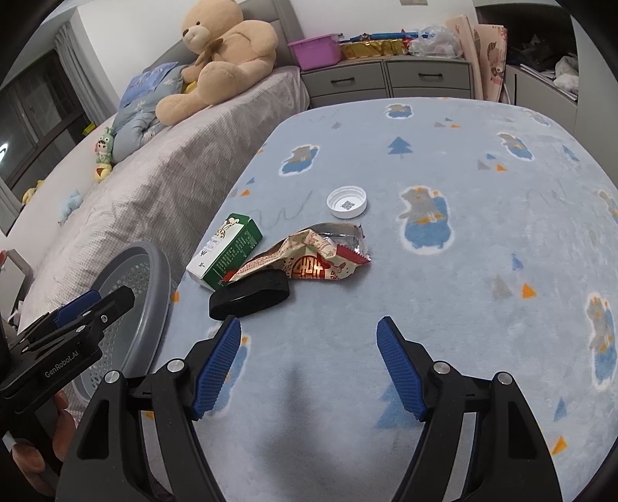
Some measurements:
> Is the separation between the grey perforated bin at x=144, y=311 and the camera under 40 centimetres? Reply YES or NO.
YES
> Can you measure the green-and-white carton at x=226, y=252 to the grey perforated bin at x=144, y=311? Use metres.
It's about 0.111 metres.
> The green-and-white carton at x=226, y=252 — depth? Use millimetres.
I'd estimate 214 millimetres.
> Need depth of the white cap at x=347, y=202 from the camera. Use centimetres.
Approximately 24.2 centimetres.
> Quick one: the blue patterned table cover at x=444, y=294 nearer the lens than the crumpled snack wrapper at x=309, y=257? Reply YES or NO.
YES
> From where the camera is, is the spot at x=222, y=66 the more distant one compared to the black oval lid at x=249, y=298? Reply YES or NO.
YES
